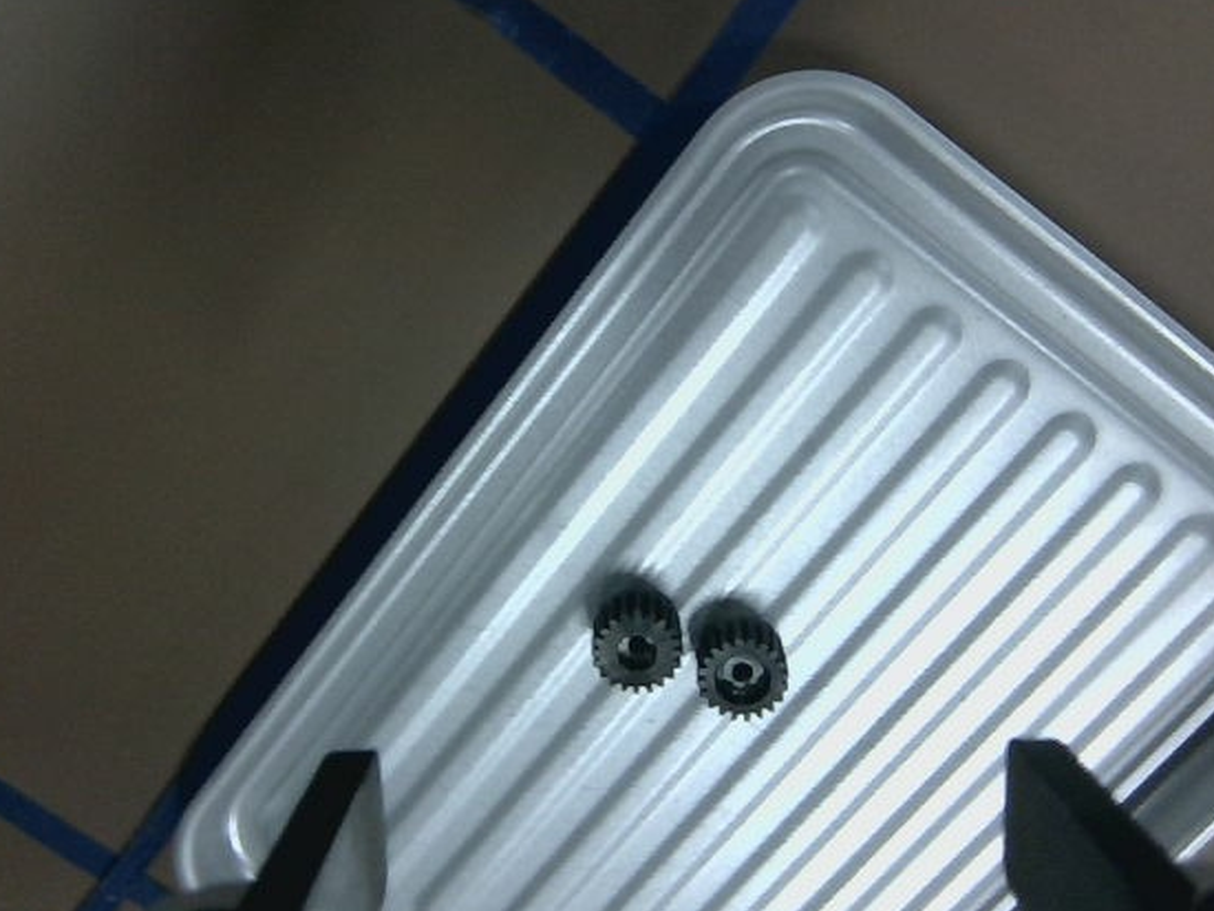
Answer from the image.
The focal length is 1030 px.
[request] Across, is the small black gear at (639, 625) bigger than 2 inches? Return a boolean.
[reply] False
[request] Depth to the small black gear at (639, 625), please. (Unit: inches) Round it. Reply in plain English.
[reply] Somewhere near 9 inches.
